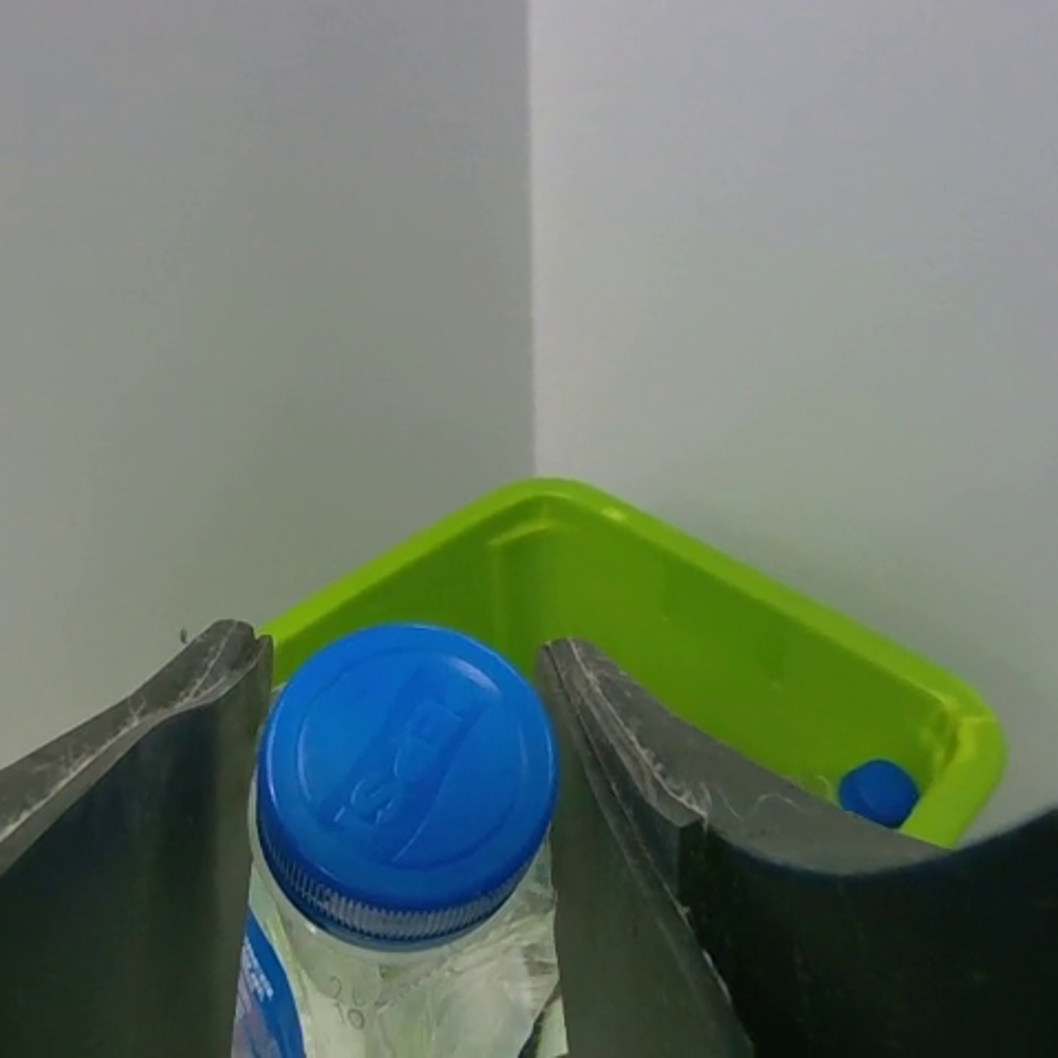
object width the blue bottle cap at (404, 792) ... 3.3 cm
